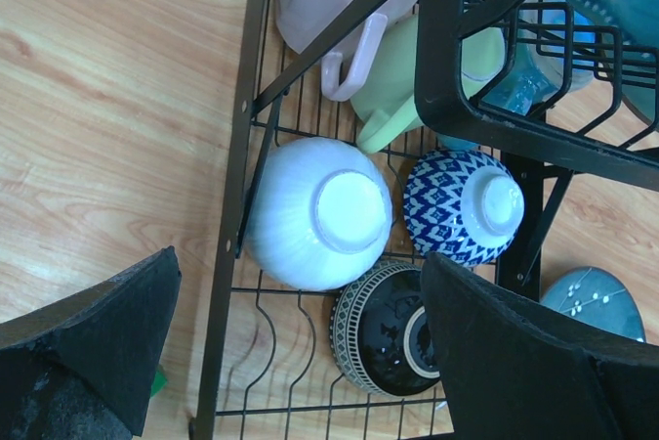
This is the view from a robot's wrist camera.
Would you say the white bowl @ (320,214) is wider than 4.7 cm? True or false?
True.
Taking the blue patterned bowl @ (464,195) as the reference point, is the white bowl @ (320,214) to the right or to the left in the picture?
Left.
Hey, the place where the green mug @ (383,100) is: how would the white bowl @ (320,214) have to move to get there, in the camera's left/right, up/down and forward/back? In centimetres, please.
Right by 5.0 cm; up by 8.6 cm; forward by 5.3 cm.
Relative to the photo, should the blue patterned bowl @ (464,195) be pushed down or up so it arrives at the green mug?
Up.
